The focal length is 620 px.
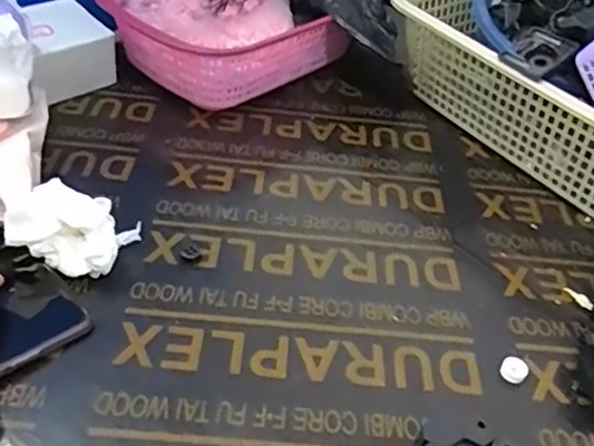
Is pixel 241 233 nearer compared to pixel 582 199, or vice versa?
pixel 241 233

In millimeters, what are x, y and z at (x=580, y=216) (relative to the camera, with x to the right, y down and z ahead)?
(275, -6, 606)

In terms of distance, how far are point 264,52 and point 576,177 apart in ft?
1.087

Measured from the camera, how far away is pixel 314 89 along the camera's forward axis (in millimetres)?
729

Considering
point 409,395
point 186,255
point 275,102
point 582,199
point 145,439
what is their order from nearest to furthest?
point 145,439
point 409,395
point 186,255
point 582,199
point 275,102

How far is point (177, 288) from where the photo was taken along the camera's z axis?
1.616 feet

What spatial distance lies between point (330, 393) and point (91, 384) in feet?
0.533

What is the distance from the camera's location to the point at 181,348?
45.0 centimetres

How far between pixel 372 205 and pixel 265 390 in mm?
224

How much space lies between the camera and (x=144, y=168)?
0.595 m

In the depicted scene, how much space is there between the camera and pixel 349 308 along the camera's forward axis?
49.3 cm

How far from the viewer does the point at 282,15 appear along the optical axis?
0.708m

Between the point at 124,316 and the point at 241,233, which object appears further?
the point at 241,233

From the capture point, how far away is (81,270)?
0.470 m

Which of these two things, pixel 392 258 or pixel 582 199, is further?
pixel 582 199

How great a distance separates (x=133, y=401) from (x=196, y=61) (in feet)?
1.168

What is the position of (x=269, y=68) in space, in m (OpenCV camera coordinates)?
(-0.030, -0.166, 0.671)

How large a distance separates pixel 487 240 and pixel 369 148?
0.535 feet

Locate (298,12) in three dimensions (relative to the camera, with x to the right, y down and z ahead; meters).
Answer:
(0.001, -0.239, 0.710)

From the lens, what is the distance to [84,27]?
0.674 metres

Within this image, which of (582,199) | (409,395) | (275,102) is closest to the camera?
(409,395)

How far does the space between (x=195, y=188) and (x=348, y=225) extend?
5.73 inches

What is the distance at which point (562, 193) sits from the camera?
0.616 meters
